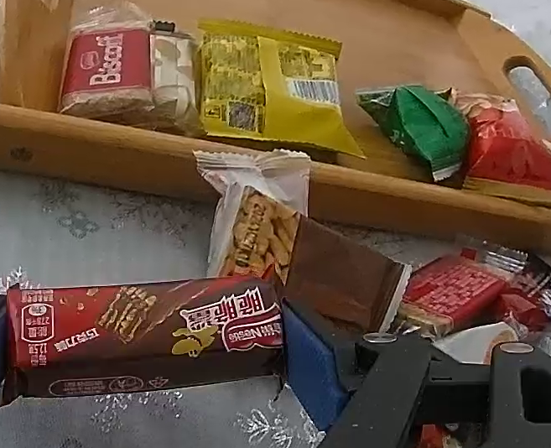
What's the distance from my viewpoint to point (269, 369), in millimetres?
Around 142 millimetres.
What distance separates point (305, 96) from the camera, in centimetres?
Around 27.5 centimetres.
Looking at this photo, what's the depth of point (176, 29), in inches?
Around 12.1 inches.
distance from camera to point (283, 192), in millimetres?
Around 224 millimetres.
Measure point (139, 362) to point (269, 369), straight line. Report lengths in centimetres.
Around 3.0 centimetres.
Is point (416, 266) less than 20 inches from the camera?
Yep.
